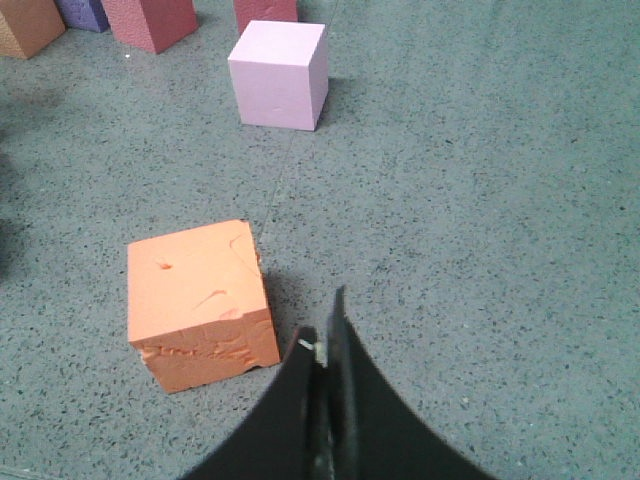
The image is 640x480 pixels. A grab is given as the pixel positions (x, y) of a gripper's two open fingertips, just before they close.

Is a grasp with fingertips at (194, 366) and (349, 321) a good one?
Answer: No

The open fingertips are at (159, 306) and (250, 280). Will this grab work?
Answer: No

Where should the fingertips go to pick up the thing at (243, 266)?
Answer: [[125, 327], [286, 286]]

